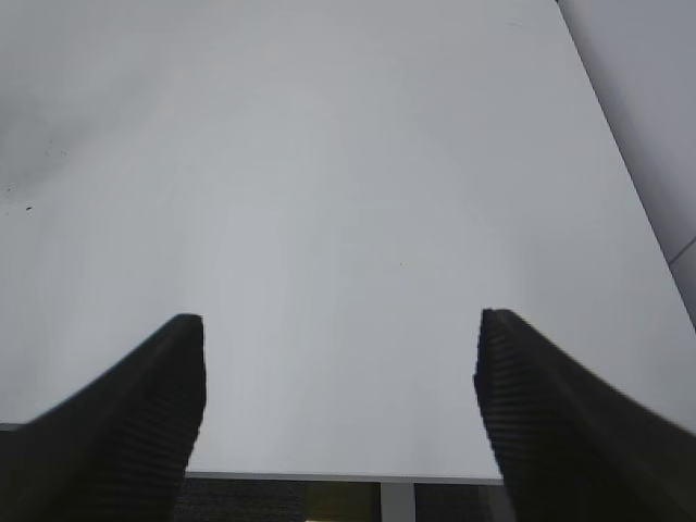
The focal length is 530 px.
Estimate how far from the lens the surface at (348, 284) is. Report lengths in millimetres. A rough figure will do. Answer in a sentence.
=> That's 399 millimeters.
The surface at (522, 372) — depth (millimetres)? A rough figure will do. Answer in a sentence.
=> The camera is 96 millimeters from the surface at (522, 372).
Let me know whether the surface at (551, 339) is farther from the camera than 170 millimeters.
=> Yes
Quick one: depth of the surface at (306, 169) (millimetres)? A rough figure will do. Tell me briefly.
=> 463 millimeters.
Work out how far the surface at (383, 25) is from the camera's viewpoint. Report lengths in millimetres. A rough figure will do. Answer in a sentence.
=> The camera is 601 millimeters from the surface at (383, 25).
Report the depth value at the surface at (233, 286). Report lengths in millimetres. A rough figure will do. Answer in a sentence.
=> The surface at (233, 286) sits about 388 millimeters away.
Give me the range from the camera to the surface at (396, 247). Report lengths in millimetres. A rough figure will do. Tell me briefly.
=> Maybe 423 millimeters.
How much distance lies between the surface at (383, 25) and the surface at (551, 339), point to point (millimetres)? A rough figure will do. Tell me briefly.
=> roughly 394 millimeters
